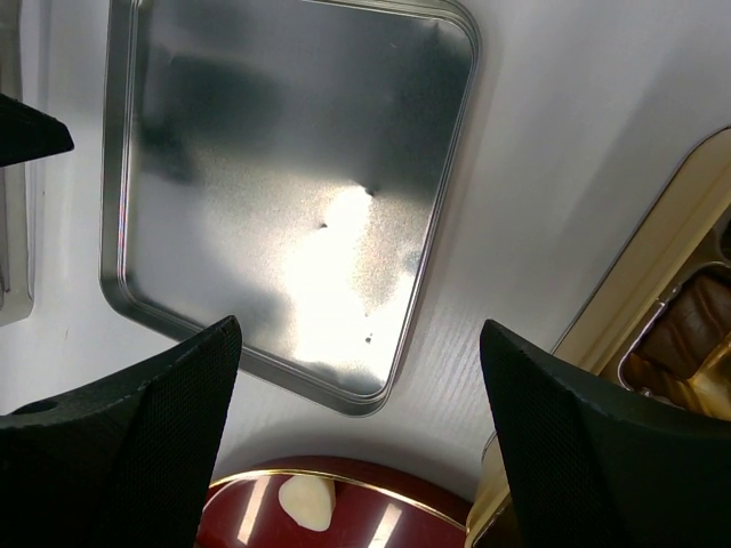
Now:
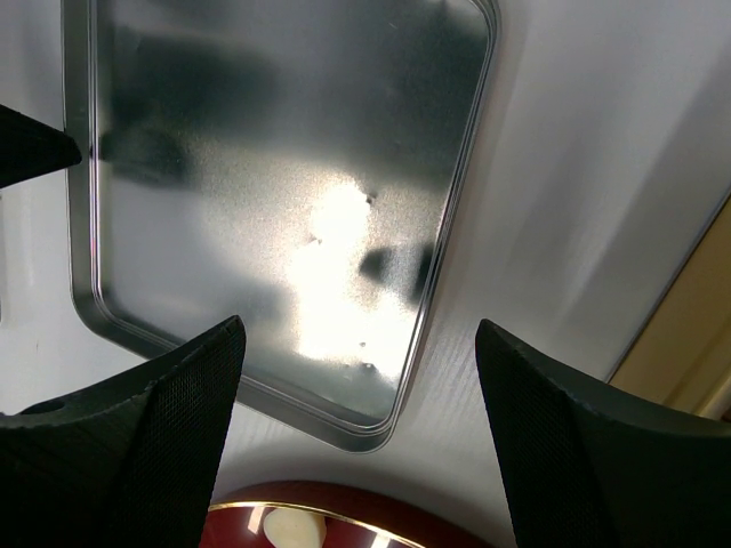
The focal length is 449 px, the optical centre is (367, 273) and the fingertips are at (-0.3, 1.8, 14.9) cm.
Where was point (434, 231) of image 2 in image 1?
[426, 219]
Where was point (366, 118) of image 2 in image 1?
[368, 122]
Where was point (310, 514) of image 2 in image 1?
[322, 479]
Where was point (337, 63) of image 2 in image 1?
[344, 77]
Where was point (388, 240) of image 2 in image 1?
[386, 227]
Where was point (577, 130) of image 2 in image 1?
[547, 134]
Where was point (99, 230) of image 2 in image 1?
[127, 219]
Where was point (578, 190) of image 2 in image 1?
[548, 185]
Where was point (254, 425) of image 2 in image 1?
[267, 403]
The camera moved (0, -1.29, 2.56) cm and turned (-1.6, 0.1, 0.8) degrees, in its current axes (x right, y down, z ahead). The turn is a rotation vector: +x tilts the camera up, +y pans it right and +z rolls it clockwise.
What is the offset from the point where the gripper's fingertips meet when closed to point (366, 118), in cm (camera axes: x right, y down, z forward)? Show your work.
Match in image 1: (368, 122)
Lens distortion: small
With the camera's turn undone = (368, 122) rotated by (1.6, -0.1, -0.8) degrees = (365, 108)
Disparity in y = 108 - 118 = -10 px
Pixels from centre = 108 - 273 = -165 px
Depth = (focal length · move down - pixels from centre · move ahead) / disparity = (449 · (-1.29) - (-165) · 2.56) / (-10) = (-579.21 - (-422.4)) / (-10) = -156.81 / (-10) = 15.7 cm
Right of the camera = (x - centre x) · depth / focal length = (366 - 367) · 15.7 / 449 = 0.0 cm
Down from the camera = (y - centre y) · depth / focal length = (118 - 273) · 15.7 / 449 = -5.4 cm
From the fingertips = (right, down, depth) - fingertips = (0.0, -5.4, 15.7) - (-0.3, 1.8, 14.9) = (0.3, -7.2, 0.8) cm
Between the fingers? no
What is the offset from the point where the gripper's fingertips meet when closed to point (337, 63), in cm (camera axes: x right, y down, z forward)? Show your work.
Match in image 1: (344, 77)
Lens distortion: small
With the camera's turn undone = (344, 77) rotated by (1.6, -0.1, -0.8) degrees = (340, 62)
Disparity in x = 340 - 337 = 3 px, too small to triangulate
Depth ≈ 16.4 cm
Right of the camera = (x - centre x) · depth / focal length = (337 - 367) · 16.4 / 449 = -1.1 cm
Down from the camera = (y - centre y) · depth / focal length = (63 - 273) · 16.4 / 449 = -7.7 cm
From the fingertips = (right, down, depth) - fingertips = (-1.1, -7.7, 16.4) - (-0.3, 1.8, 14.9) = (-0.8, -9.5, 1.5) cm
Between the fingers? no
